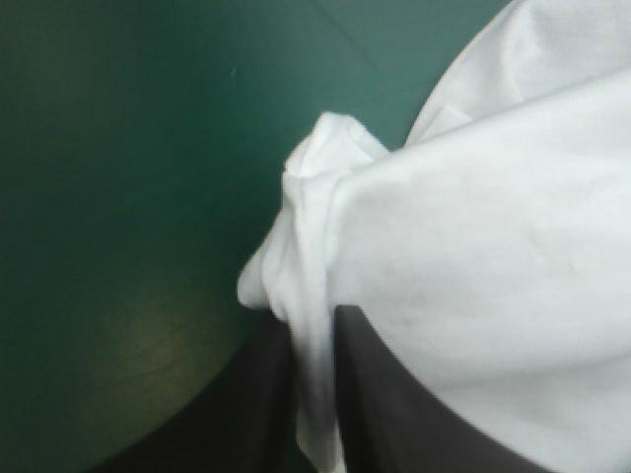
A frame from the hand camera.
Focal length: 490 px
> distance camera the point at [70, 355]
It's roughly 16.9 cm from the lens.
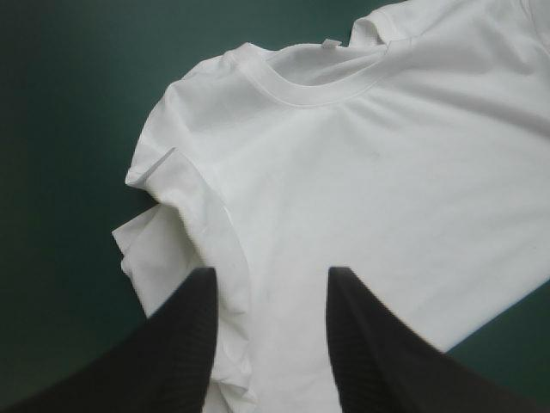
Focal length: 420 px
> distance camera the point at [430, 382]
It's roughly 6.6 cm from the lens.
